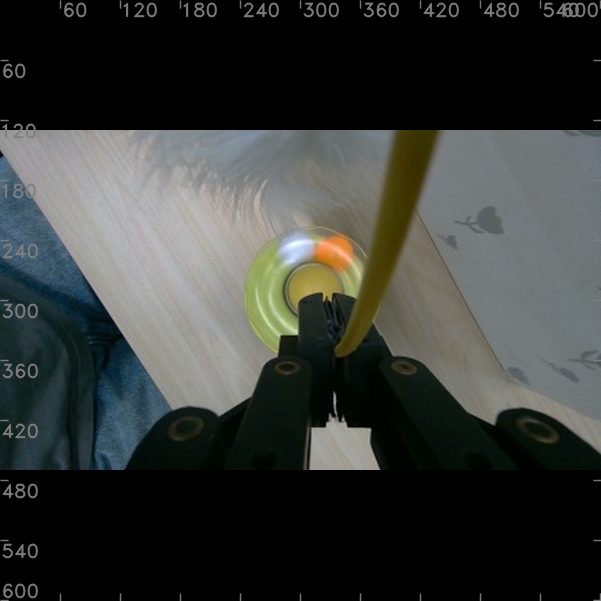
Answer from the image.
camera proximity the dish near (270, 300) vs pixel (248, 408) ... pixel (248, 408)
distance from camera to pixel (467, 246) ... 22.3 centimetres
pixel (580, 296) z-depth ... 15.8 centimetres
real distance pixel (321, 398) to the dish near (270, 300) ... 9.3 centimetres
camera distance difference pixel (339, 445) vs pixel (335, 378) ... 18.9 centimetres
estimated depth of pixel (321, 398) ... 8.3 centimetres
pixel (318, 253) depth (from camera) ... 17.1 centimetres
